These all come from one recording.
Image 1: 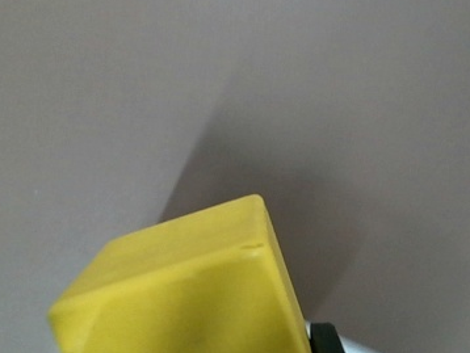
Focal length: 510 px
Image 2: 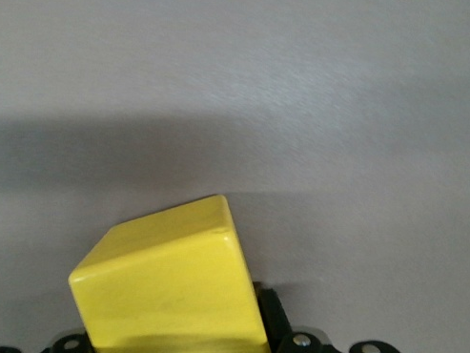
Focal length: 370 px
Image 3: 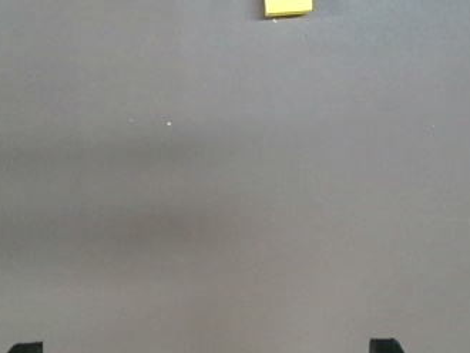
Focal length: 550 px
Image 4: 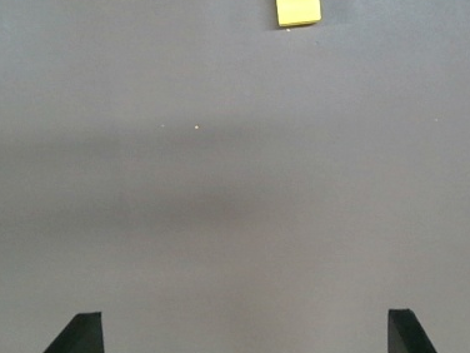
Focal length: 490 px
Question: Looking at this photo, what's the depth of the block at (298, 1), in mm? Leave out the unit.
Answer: 545

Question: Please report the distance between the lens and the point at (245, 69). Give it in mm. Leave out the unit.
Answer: 615

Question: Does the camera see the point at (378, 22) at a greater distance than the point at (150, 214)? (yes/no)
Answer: no

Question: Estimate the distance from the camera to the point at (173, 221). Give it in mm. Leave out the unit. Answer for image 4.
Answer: 678

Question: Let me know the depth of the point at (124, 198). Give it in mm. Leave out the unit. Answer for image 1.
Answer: 460

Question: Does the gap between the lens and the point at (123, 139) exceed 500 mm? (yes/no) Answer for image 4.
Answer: yes

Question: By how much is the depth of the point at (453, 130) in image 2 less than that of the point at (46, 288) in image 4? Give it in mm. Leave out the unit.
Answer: 566

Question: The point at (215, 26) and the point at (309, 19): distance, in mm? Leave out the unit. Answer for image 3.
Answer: 108

